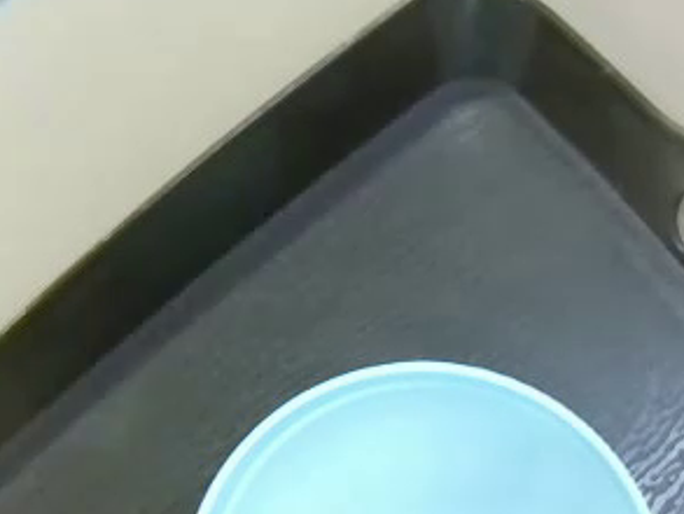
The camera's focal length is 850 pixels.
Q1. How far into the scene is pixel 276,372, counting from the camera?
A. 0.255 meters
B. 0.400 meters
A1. A

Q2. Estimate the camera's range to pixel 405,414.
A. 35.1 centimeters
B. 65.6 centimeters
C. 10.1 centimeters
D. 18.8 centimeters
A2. D

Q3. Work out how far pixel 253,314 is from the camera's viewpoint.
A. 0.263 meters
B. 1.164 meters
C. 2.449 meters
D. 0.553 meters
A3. A

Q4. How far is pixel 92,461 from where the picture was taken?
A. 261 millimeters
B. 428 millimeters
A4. A

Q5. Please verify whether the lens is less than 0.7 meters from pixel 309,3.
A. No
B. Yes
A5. B

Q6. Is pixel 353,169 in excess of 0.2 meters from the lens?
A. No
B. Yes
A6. B

